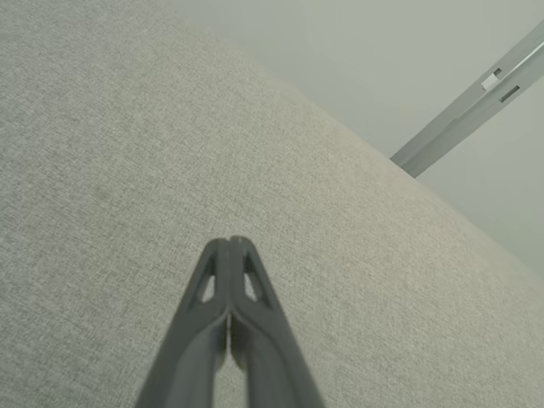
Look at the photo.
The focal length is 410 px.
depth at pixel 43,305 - 6.0 inches
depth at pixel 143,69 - 11.6 inches
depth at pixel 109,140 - 8.9 inches
